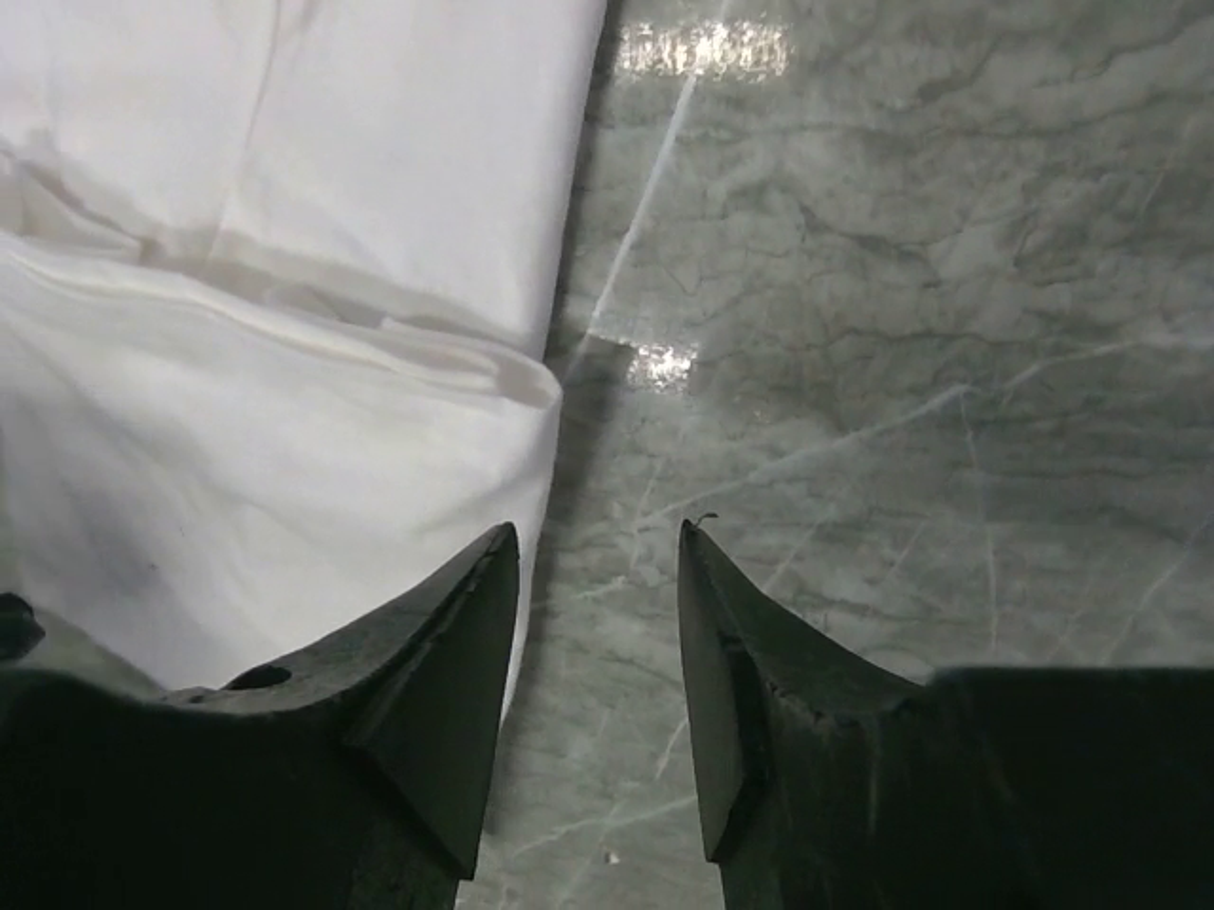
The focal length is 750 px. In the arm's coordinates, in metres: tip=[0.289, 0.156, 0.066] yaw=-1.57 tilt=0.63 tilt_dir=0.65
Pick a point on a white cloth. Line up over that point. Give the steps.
White cloth: at (285, 213)
Where the gripper would land: (686, 450)
Error right in the image: about -0.112 m
Error up in the image: about 0.057 m
Image right, in the arm's axes = (cos(yaw), sin(yaw)) = (cos(-1.57), sin(-1.57)) = (0.001, -1.000)
Image up, in the arm's axes = (-sin(yaw), cos(yaw)) = (1.000, 0.001)
Move = error right * image right + error up * image up = -0.112 * (0.001, -1.000) + 0.057 * (1.000, 0.001) = (0.057, 0.112) m
Goal = tip + move = (0.289, 0.156) + (0.057, 0.112) = (0.346, 0.268) m
Length of the move = sqrt(0.057^2 + 0.112^2) = 0.126 m
Lined up before moving (within 0.02 m)? 0.126 >= 0.02, so no
